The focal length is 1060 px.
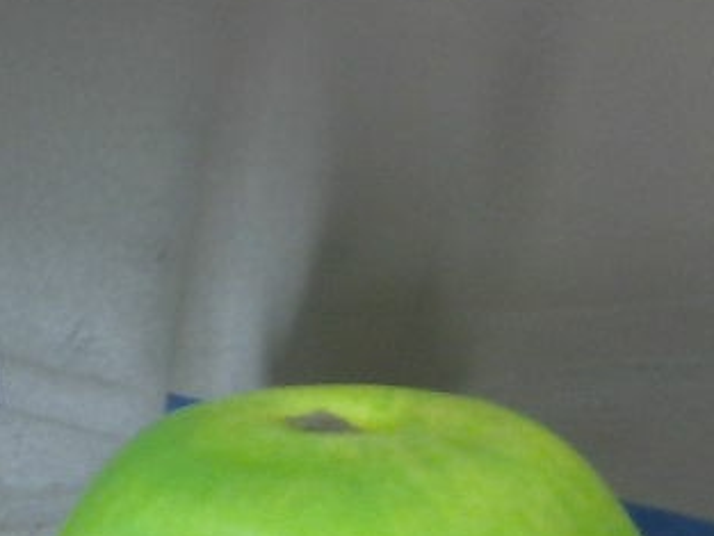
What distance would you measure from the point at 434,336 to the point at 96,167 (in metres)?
0.06

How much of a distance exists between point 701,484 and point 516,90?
7.0 centimetres

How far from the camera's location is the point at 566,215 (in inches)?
6.61

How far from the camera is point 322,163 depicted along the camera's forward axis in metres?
0.17

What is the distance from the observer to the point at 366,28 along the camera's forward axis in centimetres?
16.4

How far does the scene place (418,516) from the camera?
0.408 feet

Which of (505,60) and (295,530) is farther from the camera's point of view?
(505,60)

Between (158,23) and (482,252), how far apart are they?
0.208 ft

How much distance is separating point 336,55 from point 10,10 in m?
0.06

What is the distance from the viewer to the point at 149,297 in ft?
0.59

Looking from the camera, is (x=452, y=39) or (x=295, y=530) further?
(x=452, y=39)

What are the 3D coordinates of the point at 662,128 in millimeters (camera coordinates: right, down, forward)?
(45, -21, 163)

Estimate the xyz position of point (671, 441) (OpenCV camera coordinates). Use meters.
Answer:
(0.050, 0.028, 0.176)

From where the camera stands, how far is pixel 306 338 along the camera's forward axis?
0.18m

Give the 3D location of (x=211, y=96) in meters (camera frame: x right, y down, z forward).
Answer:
(-0.024, -0.028, 0.170)

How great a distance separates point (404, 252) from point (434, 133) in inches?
0.78

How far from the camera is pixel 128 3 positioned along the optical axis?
167mm

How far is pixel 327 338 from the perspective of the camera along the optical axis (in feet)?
0.58

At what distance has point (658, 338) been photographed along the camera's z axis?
171 millimetres

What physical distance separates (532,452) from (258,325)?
5.5cm
